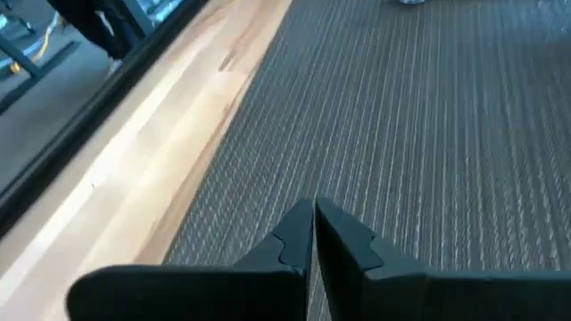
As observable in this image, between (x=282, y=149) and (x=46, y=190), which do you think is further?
(x=46, y=190)

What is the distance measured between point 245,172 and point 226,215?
0.127ft

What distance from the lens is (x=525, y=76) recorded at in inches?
8.94

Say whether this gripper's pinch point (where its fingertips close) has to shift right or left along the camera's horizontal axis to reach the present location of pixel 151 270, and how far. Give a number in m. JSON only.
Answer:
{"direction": "left", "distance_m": 0.027}

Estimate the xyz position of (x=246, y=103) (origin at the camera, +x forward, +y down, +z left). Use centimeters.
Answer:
(28.2, -5.8, 4.0)

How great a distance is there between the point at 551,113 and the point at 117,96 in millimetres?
404

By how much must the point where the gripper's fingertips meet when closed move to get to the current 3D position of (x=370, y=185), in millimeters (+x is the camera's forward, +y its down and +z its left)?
(96, -3, -49)

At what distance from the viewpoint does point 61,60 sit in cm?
206.4

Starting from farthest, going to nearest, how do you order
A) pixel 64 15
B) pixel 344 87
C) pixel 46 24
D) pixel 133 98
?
pixel 46 24
pixel 64 15
pixel 133 98
pixel 344 87

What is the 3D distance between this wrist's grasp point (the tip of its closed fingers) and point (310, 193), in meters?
0.10

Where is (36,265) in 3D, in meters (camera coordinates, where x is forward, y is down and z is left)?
(0.232, 0.083, 0.204)

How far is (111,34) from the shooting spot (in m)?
1.64

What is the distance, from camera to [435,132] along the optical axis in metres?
0.22

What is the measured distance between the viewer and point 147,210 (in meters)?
0.24

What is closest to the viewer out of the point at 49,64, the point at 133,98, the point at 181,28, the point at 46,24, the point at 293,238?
the point at 293,238

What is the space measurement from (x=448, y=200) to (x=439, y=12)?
0.703 ft

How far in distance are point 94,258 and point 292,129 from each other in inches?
7.41

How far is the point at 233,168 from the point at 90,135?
179 millimetres

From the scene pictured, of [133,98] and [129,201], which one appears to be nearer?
[129,201]

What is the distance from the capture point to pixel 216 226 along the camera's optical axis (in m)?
0.21

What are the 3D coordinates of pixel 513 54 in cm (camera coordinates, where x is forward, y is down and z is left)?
(24.2, -9.2, -19.1)

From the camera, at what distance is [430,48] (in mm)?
268

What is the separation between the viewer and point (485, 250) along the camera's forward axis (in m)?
0.17

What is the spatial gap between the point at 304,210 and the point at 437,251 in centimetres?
12.3

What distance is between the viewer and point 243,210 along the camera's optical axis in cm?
21.7

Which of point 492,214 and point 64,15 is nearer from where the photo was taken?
point 492,214

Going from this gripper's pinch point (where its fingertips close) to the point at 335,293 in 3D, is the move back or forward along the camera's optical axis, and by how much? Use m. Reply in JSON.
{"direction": "back", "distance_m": 0.033}
